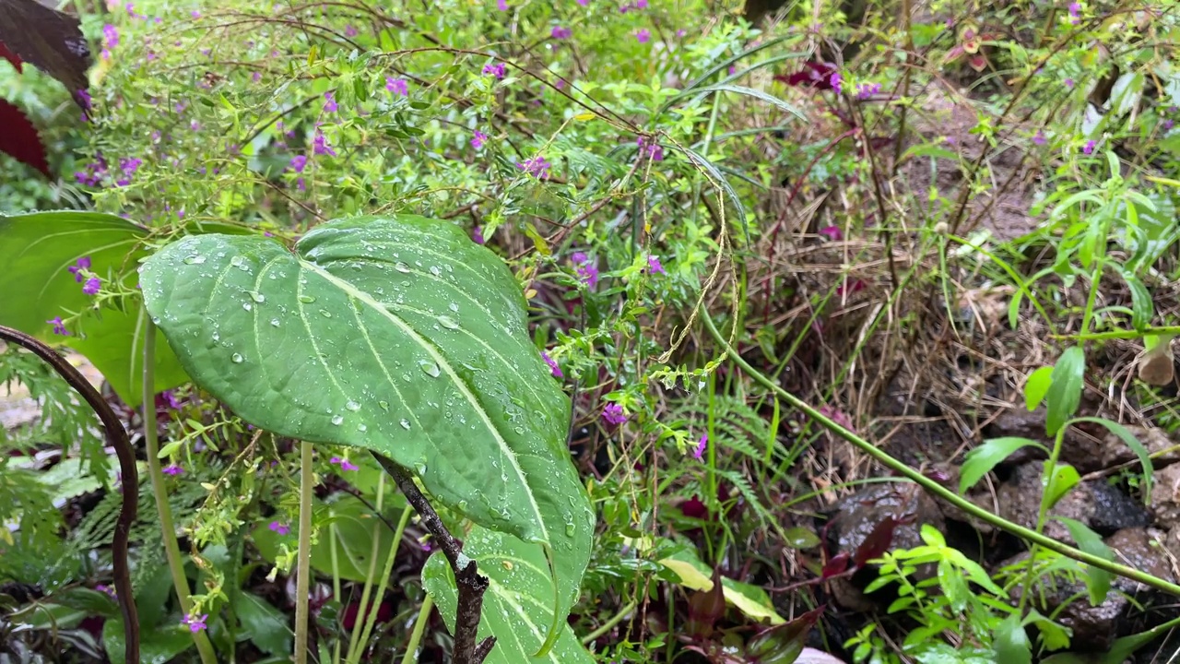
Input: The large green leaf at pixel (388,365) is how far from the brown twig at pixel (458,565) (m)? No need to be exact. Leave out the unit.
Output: 0.08
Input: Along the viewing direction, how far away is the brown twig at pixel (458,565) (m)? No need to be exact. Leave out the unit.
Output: 0.32
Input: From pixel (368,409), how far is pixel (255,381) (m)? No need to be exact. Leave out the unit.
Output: 0.04
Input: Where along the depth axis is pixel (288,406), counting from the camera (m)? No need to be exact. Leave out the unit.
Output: 0.29
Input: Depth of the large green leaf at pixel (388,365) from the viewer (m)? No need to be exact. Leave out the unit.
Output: 0.31
